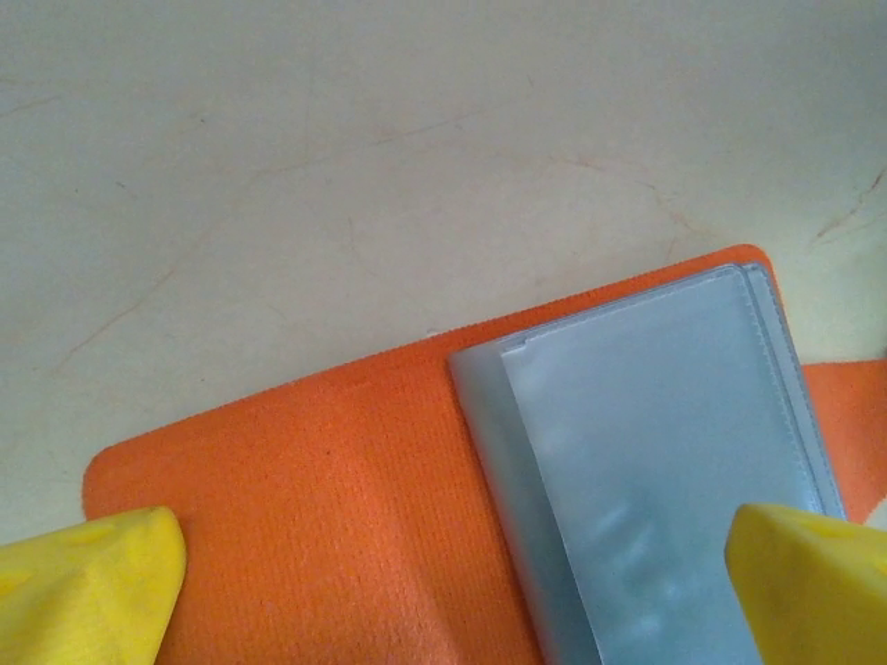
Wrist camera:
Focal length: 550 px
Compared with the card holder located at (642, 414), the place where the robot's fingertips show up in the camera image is lower.
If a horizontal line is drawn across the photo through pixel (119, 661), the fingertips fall above it.
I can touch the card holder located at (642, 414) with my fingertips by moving 4 cm right, 1 cm up and 3 cm forward.
